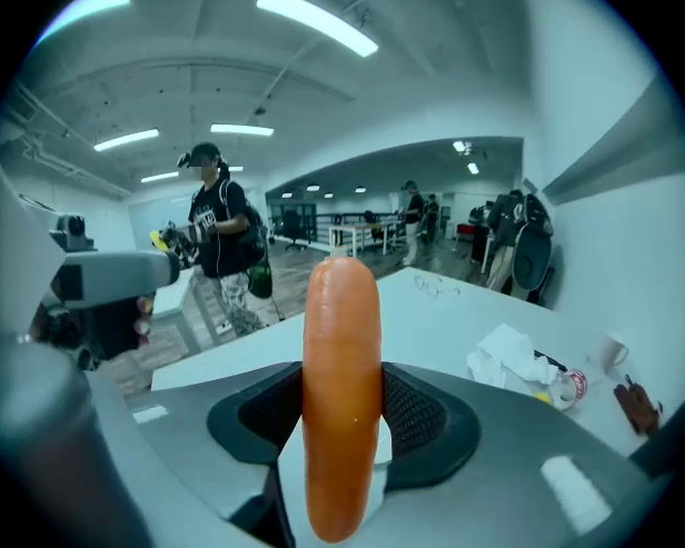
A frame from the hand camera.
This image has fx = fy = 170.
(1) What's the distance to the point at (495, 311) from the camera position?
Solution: 0.41 metres
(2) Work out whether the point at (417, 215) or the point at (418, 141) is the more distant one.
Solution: the point at (417, 215)
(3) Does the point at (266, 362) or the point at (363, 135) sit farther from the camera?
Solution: the point at (363, 135)
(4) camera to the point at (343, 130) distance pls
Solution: 2.80 metres
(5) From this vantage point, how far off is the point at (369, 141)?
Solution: 2.51 metres
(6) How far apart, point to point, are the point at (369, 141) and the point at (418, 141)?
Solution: 0.93 metres
